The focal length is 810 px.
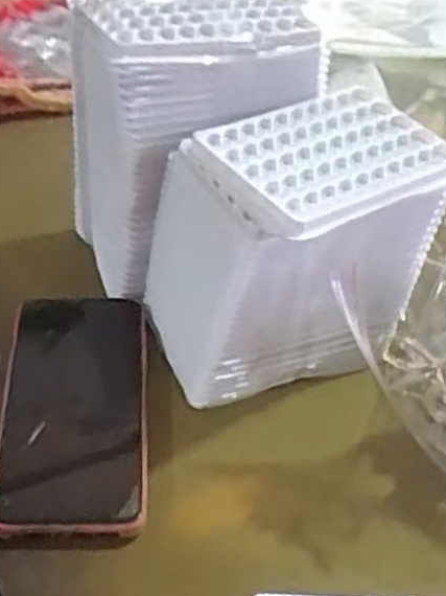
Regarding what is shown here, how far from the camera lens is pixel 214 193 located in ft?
1.363

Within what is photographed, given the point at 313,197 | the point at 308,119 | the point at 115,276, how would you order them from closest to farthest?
the point at 313,197, the point at 308,119, the point at 115,276

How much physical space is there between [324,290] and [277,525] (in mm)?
124

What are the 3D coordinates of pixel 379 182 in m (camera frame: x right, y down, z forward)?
(0.079, -0.058, 0.420)

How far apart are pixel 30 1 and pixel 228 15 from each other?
0.430 m

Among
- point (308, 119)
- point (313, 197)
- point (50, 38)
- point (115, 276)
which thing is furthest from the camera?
point (50, 38)

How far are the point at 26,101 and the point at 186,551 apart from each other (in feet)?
1.414

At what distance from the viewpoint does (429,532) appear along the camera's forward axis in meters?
0.411

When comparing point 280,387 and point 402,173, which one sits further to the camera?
point 280,387

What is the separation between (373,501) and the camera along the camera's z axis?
1.381 feet

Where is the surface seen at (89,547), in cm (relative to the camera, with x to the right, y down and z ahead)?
(-6.5, 12.1, 38.0)

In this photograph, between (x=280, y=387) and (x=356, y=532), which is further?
(x=280, y=387)

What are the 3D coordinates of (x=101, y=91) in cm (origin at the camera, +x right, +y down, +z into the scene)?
(-6.7, -11.3, 45.0)

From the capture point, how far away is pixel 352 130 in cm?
44.8

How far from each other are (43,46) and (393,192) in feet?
1.457

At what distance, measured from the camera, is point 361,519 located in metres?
0.412

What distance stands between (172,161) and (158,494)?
0.178m

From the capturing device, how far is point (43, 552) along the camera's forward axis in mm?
378

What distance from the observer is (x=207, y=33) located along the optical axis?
44.3 cm

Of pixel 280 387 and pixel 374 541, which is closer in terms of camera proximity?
pixel 374 541

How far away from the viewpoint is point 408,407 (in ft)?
1.332

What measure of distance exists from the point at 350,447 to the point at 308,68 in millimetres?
211

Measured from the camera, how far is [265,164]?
0.414 m
